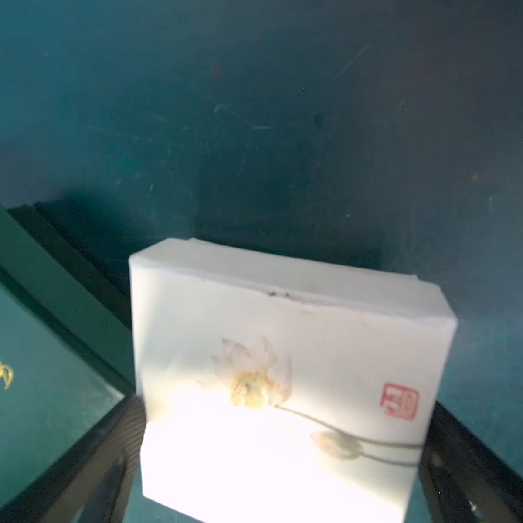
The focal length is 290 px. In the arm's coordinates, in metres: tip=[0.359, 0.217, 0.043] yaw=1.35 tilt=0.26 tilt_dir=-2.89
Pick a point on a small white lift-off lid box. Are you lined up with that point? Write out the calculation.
Small white lift-off lid box: at (285, 362)
Spot straight below the gripper: (270, 419)
Gap right in the picture ~ 0.006 m
Gap up in the picture ~ 0.025 m
Picture right, in the arm's axes = (cos(yaw), sin(yaw)) = (cos(1.35), sin(1.35)) = (0.219, 0.976)
Picture up, in the arm's axes = (-sin(yaw), cos(yaw)) = (-0.976, 0.219)
Move = gap right * picture right + gap up * picture up = 0.006 * (0.219, 0.976) + 0.025 * (-0.976, 0.219) = (-0.023, 0.011) m
New position = tip + move = (0.359, 0.217) + (-0.023, 0.011) = (0.336, 0.228) m
Distance to move = sqrt((-0.023)**2 + 0.011**2) = 0.025 m
Lined up (within 0.02 m)? 0.025 >= 0.02, so no
